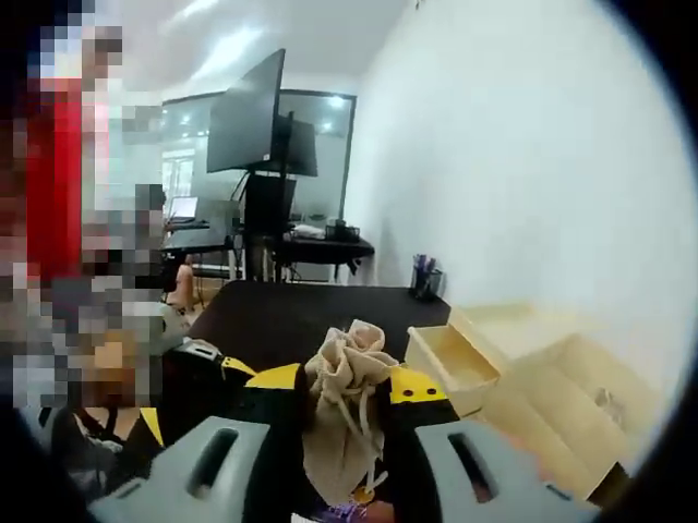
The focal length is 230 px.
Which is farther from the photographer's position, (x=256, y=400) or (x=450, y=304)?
(x=450, y=304)

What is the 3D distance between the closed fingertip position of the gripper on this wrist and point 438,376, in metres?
0.142

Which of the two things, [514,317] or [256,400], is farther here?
[514,317]

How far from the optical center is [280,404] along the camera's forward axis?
6.7 cm

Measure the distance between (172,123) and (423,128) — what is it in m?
3.114

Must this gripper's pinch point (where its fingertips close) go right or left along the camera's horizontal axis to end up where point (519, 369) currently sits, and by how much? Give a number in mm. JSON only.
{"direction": "right", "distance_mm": 192}

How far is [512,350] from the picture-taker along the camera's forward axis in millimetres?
200

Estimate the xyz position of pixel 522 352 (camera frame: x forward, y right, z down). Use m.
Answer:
(0.192, 0.203, 0.105)

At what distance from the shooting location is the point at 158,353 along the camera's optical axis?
204 millimetres

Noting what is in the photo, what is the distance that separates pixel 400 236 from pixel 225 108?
0.980 metres

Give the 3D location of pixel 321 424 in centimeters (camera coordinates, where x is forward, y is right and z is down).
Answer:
(7.9, -1.0, 6.9)

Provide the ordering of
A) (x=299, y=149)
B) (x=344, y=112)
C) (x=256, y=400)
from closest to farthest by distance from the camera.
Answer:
(x=256, y=400) < (x=299, y=149) < (x=344, y=112)

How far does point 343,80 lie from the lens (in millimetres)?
1961

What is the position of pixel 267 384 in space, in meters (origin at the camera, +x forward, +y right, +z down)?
(0.081, -0.032, 0.050)

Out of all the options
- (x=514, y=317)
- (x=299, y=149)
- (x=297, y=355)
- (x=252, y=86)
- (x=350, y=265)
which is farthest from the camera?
(x=350, y=265)

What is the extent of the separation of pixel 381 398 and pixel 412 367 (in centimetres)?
23.5

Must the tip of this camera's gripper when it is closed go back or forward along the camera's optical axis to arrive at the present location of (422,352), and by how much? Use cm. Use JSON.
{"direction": "forward", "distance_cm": 13.1}

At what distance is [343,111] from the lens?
2.263m

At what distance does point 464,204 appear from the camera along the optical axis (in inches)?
24.40

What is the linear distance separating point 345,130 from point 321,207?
95.2 cm

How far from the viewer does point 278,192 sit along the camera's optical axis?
1083mm

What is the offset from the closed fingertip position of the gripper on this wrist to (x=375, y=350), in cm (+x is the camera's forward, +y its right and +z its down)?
(-2.8, 0.2, -1.5)

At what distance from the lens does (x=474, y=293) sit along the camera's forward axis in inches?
22.05

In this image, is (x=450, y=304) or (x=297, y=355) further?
(x=450, y=304)

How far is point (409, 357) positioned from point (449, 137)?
0.729 m

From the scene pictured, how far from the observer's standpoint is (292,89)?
6.949ft

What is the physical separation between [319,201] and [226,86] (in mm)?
1889
